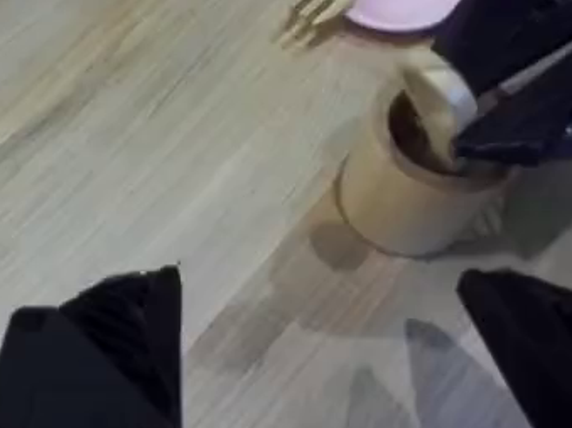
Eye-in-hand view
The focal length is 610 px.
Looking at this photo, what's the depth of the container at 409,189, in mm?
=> Maybe 239 mm.
